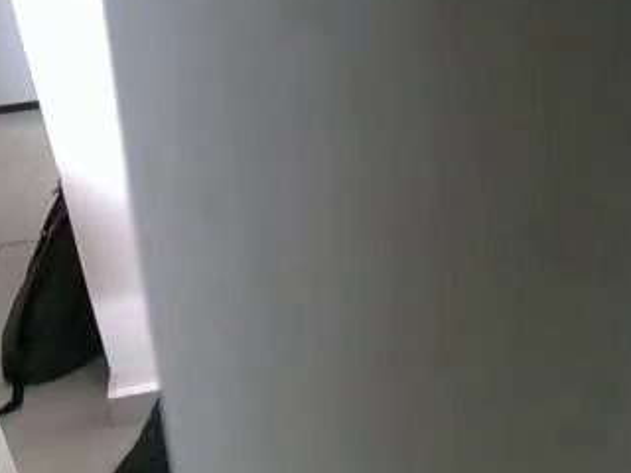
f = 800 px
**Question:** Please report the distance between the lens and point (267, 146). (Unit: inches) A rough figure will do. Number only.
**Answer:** 2

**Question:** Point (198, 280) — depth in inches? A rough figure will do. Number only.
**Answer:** 2

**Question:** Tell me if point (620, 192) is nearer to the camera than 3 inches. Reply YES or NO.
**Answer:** YES

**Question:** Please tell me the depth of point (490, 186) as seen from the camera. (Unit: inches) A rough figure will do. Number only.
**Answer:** 2

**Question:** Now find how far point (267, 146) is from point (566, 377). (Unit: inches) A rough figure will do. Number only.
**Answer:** 1

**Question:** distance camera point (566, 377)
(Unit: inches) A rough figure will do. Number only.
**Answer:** 2

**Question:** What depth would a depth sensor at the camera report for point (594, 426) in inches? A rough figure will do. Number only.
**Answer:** 2

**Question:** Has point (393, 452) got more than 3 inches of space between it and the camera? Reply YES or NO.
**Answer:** NO

